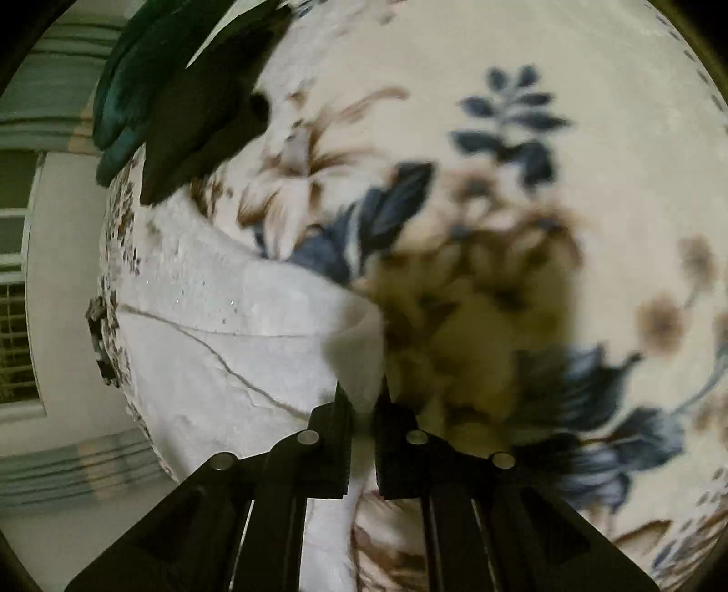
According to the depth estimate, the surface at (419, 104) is seven centimetres from the camera.
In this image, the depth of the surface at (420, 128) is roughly seven centimetres.
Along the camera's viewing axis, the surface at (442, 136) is six centimetres out.
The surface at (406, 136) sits seven centimetres from the camera.
